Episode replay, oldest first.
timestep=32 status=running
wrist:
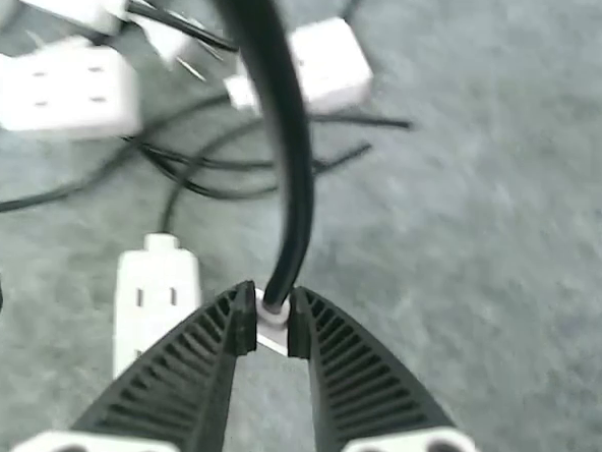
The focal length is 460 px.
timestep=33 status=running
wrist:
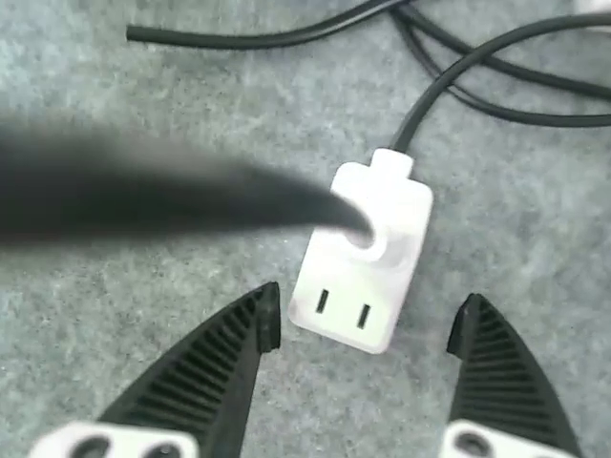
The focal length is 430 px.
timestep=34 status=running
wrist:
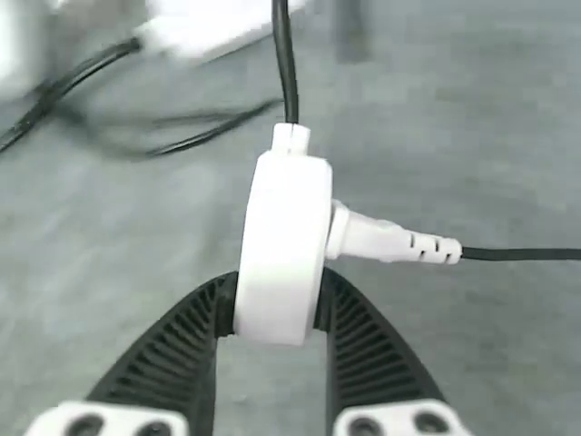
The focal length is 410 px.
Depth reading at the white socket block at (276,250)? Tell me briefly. Maybe 11.0cm.
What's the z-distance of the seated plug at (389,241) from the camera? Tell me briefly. The camera is 12.0cm from the seated plug at (389,241).
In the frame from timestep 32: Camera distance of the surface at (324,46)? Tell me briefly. It's about 19.0cm away.
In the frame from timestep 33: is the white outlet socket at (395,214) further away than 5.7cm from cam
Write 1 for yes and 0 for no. 1
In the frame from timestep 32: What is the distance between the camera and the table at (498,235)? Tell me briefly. Estimated at 18.7cm.
